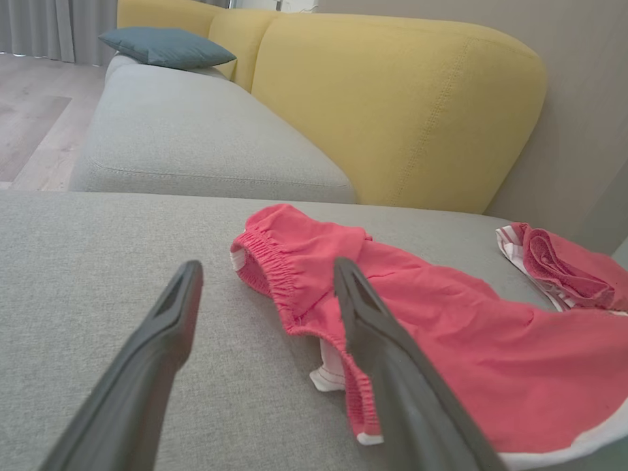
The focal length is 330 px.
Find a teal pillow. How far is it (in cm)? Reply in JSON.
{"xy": [170, 47], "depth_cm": 145.4}
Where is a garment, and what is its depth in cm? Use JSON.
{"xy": [563, 378], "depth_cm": 23.6}
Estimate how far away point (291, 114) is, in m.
1.12
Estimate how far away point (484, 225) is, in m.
0.57
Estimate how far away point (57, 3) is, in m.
2.75
